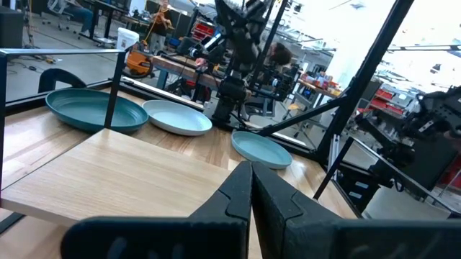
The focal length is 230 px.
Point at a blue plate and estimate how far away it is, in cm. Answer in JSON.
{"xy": [258, 148], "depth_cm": 70.3}
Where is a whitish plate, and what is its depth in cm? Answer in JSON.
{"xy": [173, 117], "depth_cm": 68.6}
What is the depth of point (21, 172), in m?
0.314
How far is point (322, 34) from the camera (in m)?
4.420
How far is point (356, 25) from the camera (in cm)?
429.5
